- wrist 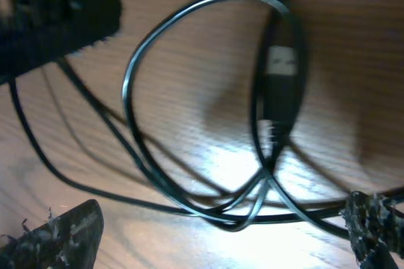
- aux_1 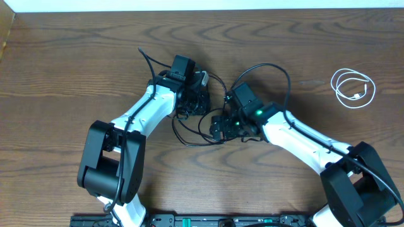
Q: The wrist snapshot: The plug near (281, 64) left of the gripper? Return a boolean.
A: False
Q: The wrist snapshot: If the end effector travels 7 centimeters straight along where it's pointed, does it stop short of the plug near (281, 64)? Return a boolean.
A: False
